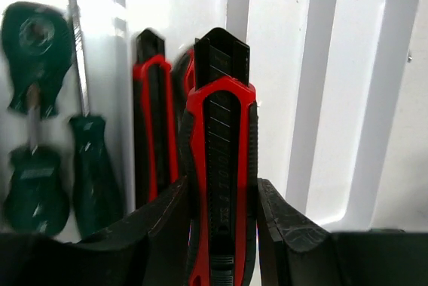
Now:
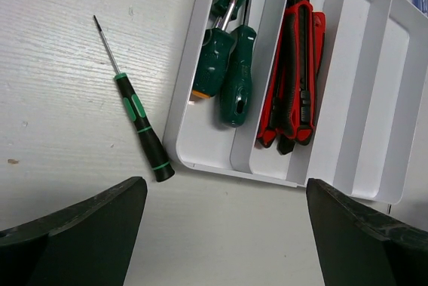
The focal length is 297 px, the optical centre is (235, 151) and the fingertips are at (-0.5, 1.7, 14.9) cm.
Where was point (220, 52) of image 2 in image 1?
[38, 191]
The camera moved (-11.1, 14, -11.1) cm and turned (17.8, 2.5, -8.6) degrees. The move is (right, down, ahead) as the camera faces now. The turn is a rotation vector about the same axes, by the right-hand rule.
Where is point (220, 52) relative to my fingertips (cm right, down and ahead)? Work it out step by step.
In image 1: (38, 191)
Lens distortion: small
With the camera's turn undone = (38, 191) rotated by (-17.8, -2.5, 8.6) degrees = (-10, 259)
Shift in x = -10 − 220 = -230 px
Pixels from centre = -10 − 235 = -245 px
Depth = (focal length × move right − pixels from centre × move ahead) ÷ shift = (297 × (-11.1) − (-245) × (-11.1)) ÷ (-230) = (-3296.7 − 2719.5) ÷ (-230) = -6016.2 ÷ (-230) = 26.2 cm
Right of the camera = (x − centre x) × depth ÷ focal length = (220 − 235) × 26.2 ÷ 297 = -1.3 cm
Down from the camera = (y − centre y) × depth ÷ focal length = (52 − 151) × 26.2 ÷ 297 = -8.7 cm
From the fingertips = (right, down, depth) − fingertips = (-1.3, -8.7, 26.2) − (-0.5, 1.7, 14.9) = (-0.8, -10.4, 11.3) cm
Is that point where the fingertips would close? no
